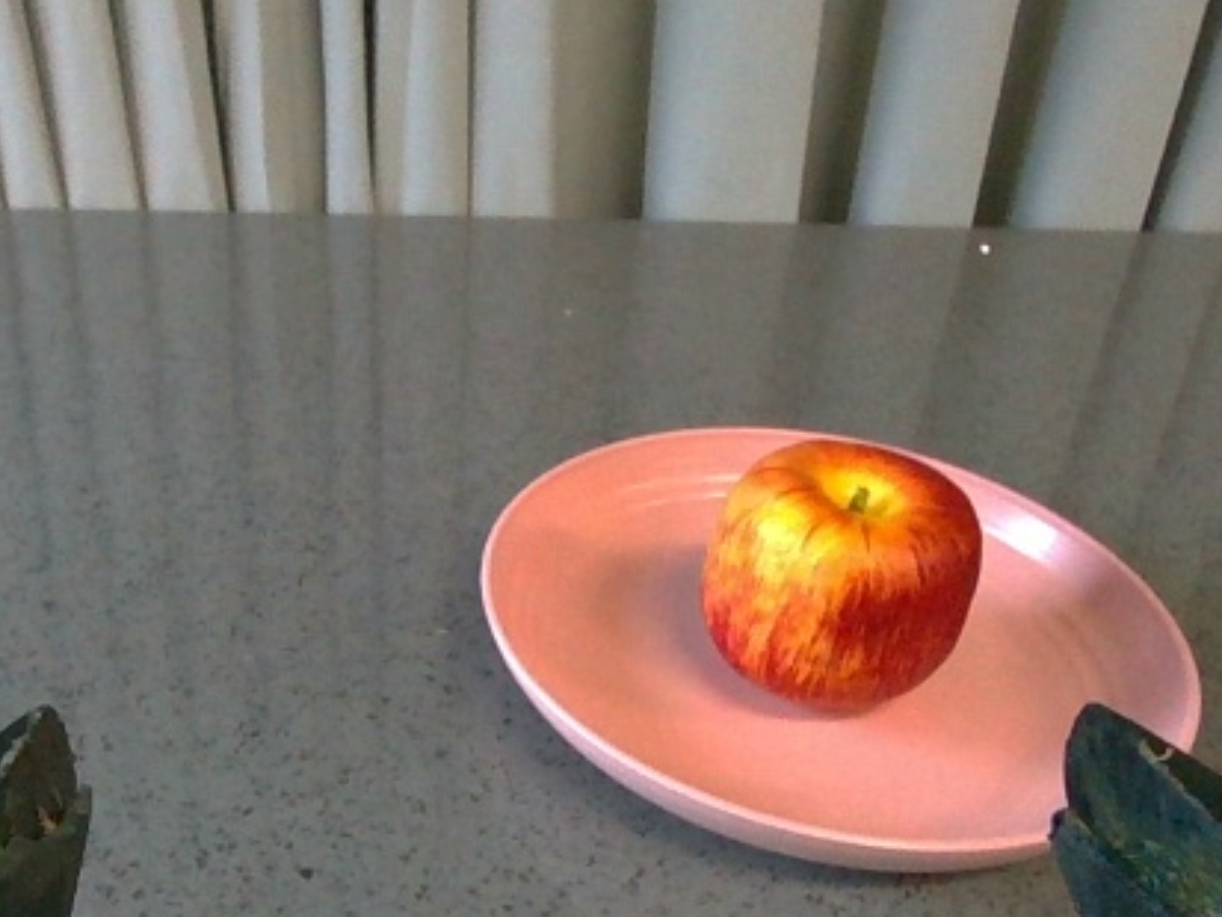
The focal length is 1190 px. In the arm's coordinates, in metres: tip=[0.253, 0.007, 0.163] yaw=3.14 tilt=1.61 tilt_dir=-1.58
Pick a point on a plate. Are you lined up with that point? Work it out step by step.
Plate: at (622, 670)
Going straight down, the gripper lands: below the picture
Gap right in the picture ~ 0.049 m
Gap up in the picture ~ 0.198 m
Picture right, in the arm's axes = (cos(yaw), sin(yaw)) = (cos(3.14), sin(3.14)) = (-1.000, 0.002)
Picture up, in the arm's axes = (-sin(yaw), cos(yaw)) = (-0.002, -1.000)
Move = gap right * picture right + gap up * picture up = 0.049 * (-1.000, 0.002) + 0.198 * (-0.002, -1.000) = (-0.049, -0.198) m
Goal = tip + move = (0.253, 0.007) + (-0.049, -0.198) = (0.204, -0.191) m
Length of the move = sqrt((-0.049)**2 + (-0.198)**2) = 0.204 m
Lined up (within 0.02 m)? 0.204 >= 0.02, so no
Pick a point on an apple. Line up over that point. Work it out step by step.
Apple: at (844, 575)
Going straight down, the gripper lands: below the picture
Gap right in the picture ~ 0.094 m
Gap up in the picture ~ 0.167 m
Picture right, in the arm's axes = (cos(yaw), sin(yaw)) = (cos(3.14), sin(3.14)) = (-1.000, 0.002)
Picture up, in the arm's axes = (-sin(yaw), cos(yaw)) = (-0.002, -1.000)
Move = gap right * picture right + gap up * picture up = 0.094 * (-1.000, 0.002) + 0.167 * (-0.002, -1.000) = (-0.094, -0.167) m
Goal = tip + move = (0.253, 0.007) + (-0.094, -0.167) = (0.159, -0.160) m
Length of the move = sqrt((-0.094)**2 + (-0.167)**2) = 0.192 m
Lined up before moving (within 0.02 m)? 0.192 >= 0.02, so no
